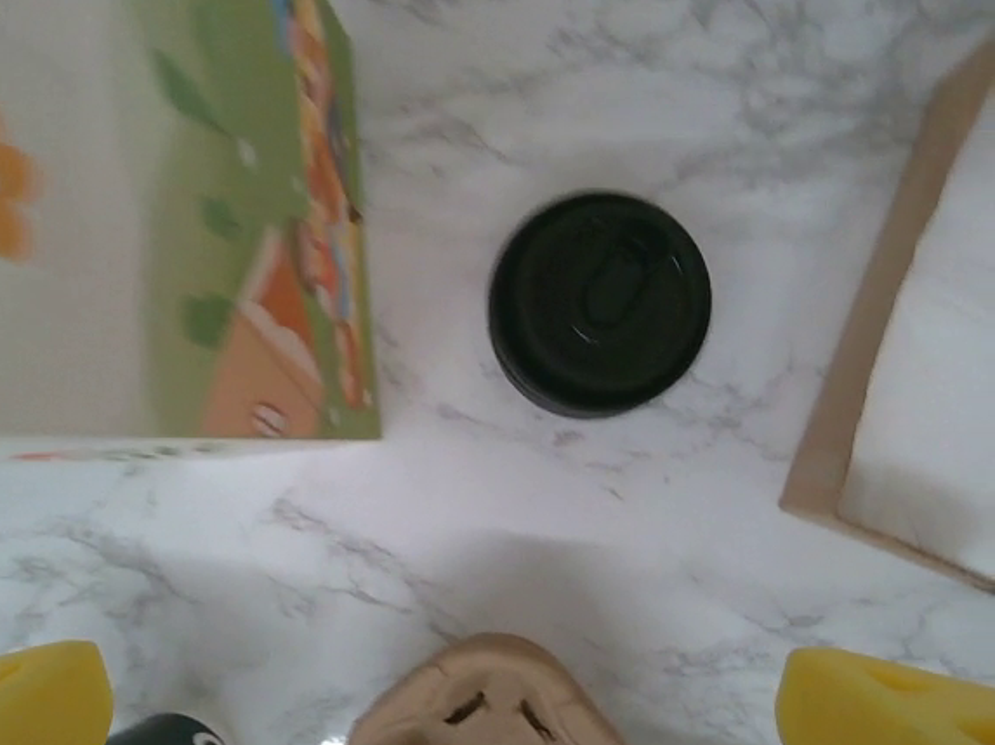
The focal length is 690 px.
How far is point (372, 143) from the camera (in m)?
0.345
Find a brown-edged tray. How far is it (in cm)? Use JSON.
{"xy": [865, 341], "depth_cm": 26.7}
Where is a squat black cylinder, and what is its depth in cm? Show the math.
Pixel: (599, 304)
Edges: (599, 191), (599, 417)
Size in pixels = 417 - 191 = 226 px
True size ≈ 8.7 cm
Distance = focal length * true size / size in pixels = 690 * 8.7 / 226 = 26.6 cm
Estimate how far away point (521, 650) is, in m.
0.263
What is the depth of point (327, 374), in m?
0.268
